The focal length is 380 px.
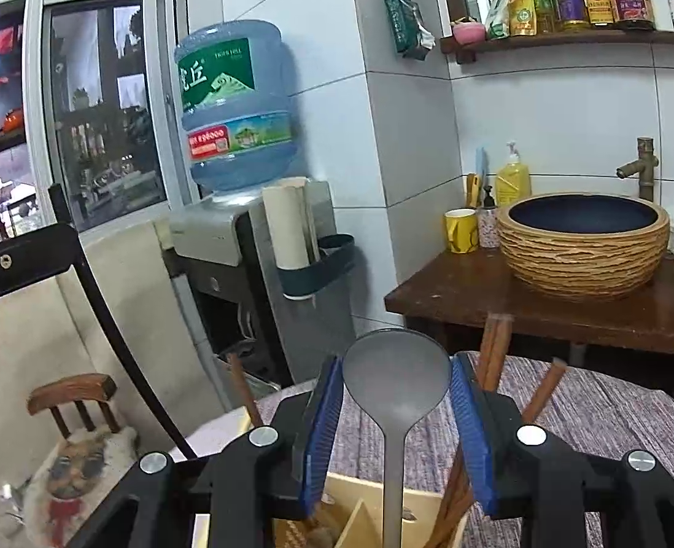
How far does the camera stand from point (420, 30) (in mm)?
724

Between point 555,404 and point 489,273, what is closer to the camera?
point 555,404

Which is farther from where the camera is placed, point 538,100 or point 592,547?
point 538,100

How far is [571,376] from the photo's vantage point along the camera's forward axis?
0.433 metres

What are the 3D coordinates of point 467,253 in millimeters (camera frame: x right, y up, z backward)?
(343, 54, -955)

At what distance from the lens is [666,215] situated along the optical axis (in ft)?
1.719

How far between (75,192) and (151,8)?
0.542 m

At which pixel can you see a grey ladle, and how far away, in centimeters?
(396,381), 11.5 centimeters

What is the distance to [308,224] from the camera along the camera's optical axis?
2.383 ft

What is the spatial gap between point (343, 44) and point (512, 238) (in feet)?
1.770

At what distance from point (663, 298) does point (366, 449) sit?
606 millimetres

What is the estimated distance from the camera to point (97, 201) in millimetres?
841

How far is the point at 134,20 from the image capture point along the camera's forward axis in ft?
2.579

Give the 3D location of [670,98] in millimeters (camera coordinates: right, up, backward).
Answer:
(787, 435, -571)

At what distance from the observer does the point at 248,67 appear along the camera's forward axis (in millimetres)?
696

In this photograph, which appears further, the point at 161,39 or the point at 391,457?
the point at 161,39

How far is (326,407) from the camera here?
0.316ft

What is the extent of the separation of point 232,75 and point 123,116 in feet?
1.383
